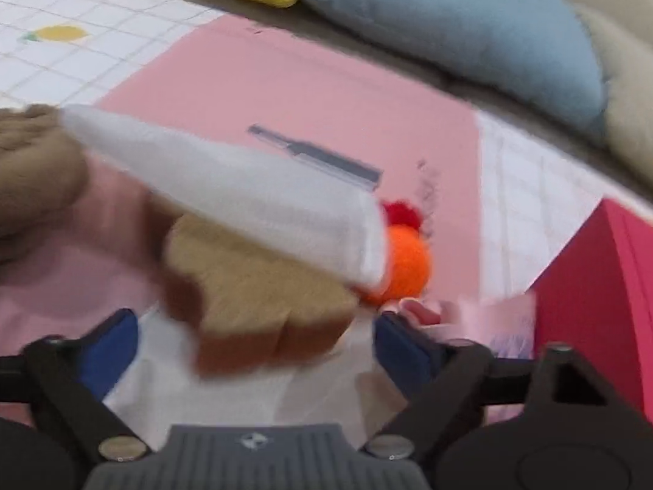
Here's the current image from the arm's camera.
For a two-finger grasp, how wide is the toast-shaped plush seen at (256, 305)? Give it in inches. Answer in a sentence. Measured across, the toast-shaped plush seen at (256, 305) comes to 2.8 inches.
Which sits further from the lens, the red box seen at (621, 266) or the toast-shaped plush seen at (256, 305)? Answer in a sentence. From the camera's viewpoint, the farther of the toast-shaped plush seen at (256, 305) and the red box seen at (621, 266) is the toast-shaped plush.
